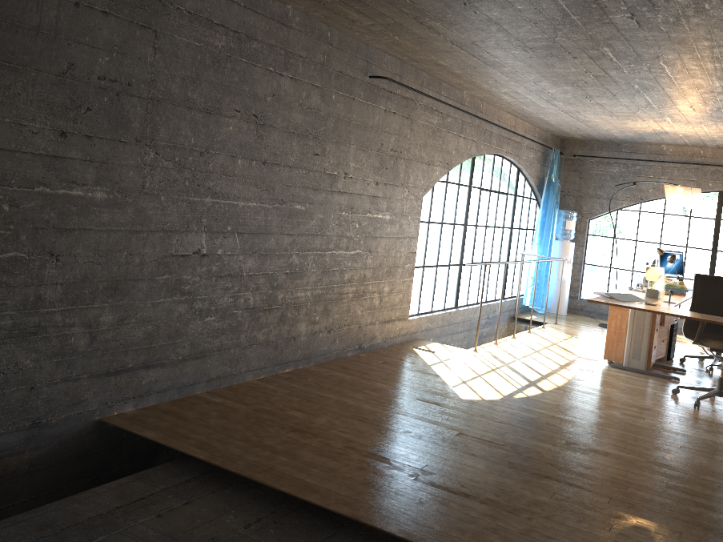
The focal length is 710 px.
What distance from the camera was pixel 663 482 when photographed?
12.6 feet

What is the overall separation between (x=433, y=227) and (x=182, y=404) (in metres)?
28.7

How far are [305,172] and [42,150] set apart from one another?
207 cm

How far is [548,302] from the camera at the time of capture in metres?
10.1

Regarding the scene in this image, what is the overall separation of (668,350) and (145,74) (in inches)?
237

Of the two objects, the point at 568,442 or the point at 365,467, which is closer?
the point at 365,467

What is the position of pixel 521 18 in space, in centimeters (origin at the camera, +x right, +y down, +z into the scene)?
(98, -154, 419)

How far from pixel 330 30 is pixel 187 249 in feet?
6.49

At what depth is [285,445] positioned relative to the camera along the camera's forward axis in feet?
12.3

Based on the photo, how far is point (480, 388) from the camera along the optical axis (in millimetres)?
5362

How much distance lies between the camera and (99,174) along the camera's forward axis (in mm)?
3536

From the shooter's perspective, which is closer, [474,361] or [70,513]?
[70,513]

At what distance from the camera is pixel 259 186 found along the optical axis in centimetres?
460

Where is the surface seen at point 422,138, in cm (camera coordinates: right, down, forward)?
(56, -123, 646)

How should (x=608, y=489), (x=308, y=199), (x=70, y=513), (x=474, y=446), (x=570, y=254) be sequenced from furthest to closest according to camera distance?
(x=570, y=254), (x=308, y=199), (x=474, y=446), (x=608, y=489), (x=70, y=513)

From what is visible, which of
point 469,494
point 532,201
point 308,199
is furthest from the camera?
point 532,201

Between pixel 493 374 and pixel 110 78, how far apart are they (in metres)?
3.81

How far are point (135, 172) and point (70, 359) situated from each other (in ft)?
3.26

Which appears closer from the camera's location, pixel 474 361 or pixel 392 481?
pixel 392 481

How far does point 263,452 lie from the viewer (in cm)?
360

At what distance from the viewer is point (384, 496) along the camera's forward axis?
10.7ft

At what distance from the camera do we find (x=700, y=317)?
5143 millimetres

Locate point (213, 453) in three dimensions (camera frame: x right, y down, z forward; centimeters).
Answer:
(-71, 87, 352)
